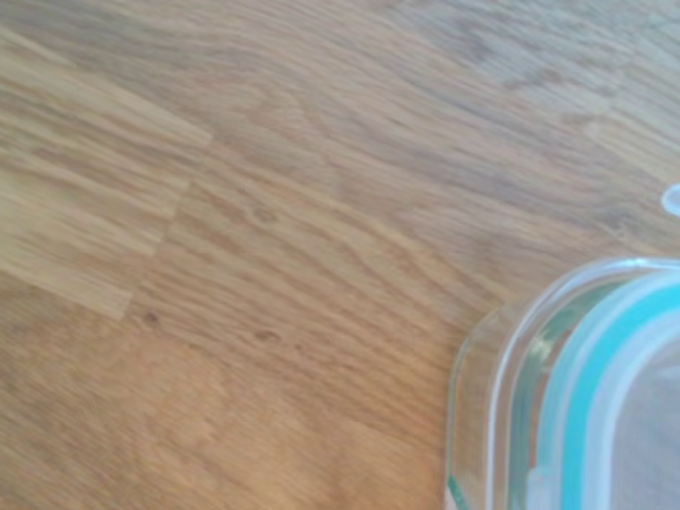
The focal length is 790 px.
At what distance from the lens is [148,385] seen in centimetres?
19.0

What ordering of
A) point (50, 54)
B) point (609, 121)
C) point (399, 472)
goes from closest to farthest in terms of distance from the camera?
point (50, 54) < point (399, 472) < point (609, 121)

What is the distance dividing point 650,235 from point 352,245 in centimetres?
9.4

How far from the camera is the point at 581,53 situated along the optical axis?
229mm

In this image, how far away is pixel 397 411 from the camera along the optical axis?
211 millimetres

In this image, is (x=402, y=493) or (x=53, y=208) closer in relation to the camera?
(x=53, y=208)

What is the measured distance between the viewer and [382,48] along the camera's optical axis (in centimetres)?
20.9

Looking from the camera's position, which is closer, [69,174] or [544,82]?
[69,174]

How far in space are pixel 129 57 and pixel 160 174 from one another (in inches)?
1.13

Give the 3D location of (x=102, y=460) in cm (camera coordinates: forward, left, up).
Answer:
(18.7, 5.5, -4.8)

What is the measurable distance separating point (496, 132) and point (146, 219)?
0.098m

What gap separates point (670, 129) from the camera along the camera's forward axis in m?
0.239

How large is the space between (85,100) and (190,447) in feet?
0.283

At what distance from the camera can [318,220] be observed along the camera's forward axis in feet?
0.668

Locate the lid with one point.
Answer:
(659,418)

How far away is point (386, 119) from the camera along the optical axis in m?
0.210

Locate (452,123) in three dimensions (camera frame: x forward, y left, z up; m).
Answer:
(0.216, -0.031, 0.036)

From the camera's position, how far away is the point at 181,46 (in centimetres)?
19.2
